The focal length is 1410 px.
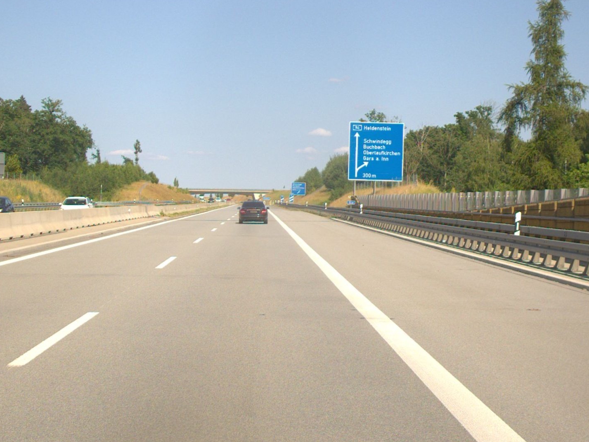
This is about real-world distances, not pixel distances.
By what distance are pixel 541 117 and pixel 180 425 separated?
191 feet

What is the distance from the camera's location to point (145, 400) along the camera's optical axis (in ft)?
34.3

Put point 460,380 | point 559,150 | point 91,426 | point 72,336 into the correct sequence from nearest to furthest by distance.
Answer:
point 91,426 < point 460,380 < point 72,336 < point 559,150

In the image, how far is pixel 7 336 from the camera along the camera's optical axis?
15.0 meters

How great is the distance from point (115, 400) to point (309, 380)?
1945mm

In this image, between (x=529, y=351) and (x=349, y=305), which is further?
(x=349, y=305)

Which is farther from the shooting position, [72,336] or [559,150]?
[559,150]

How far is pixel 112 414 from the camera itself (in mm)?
9794

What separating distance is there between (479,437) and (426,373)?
3128 millimetres

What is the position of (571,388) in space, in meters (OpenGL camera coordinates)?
(2.22, -1.33, -11.42)

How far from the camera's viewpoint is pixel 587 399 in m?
10.7

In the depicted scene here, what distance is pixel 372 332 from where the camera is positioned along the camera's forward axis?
15946 millimetres

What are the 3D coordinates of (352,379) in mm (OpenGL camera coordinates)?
(483, -1315, -11803)

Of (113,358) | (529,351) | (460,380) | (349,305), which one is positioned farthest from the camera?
(349,305)

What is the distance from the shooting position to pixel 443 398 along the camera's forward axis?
10.8 meters

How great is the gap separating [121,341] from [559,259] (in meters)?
18.1

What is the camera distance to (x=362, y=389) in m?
11.3

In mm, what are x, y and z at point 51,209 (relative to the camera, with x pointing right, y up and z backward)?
(-8610, 417, -50026)

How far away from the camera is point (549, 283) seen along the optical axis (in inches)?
998

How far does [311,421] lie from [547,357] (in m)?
4.65

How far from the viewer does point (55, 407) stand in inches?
395

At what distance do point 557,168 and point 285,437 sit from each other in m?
55.6

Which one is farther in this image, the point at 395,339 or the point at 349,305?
the point at 349,305
